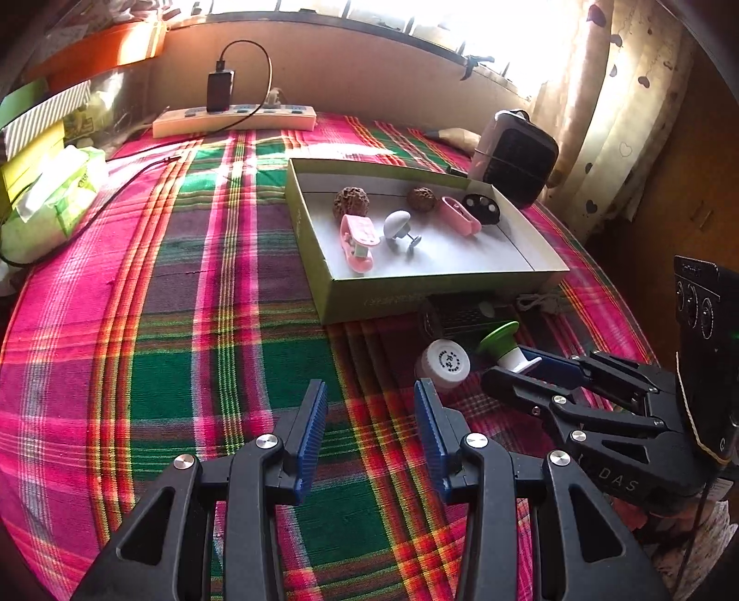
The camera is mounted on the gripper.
Of the two, the surface at (145, 338) and the surface at (470, 159), the farther is the surface at (470, 159).
Of the two, the surface at (402, 328) and the surface at (368, 536), the farther is the surface at (402, 328).
Of the two, the surface at (545, 407) and the surface at (393, 131), the farther is the surface at (393, 131).
